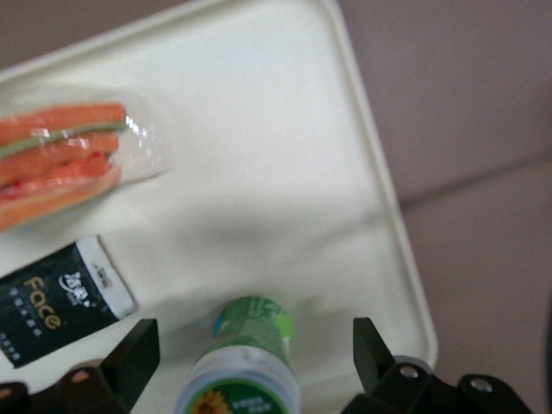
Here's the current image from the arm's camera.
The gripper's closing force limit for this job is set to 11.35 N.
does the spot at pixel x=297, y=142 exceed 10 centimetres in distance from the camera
Yes.
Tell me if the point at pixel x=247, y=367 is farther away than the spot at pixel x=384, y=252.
No.
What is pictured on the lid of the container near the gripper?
A yellow flower
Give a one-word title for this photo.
Tray
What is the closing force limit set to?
The closing force limit is set to 11.35 N.
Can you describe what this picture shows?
A white tray holds a clear-wrapped orange item, a dark packet and a green container with a white lid, with black gripper fingers at the bottom edge.
